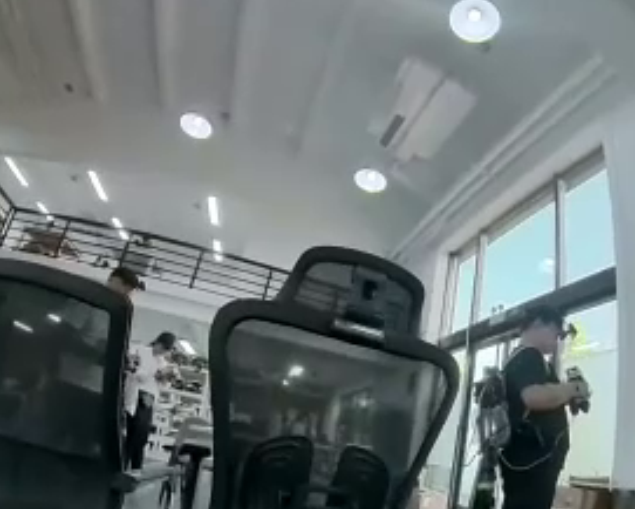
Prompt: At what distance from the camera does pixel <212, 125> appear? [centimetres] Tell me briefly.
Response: The range from the camera to pixel <212, 125> is 577.6 cm.

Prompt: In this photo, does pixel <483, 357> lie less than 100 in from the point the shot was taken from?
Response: No

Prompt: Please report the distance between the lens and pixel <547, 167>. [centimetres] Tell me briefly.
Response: The z-distance from the camera to pixel <547, 167> is 395.3 cm.

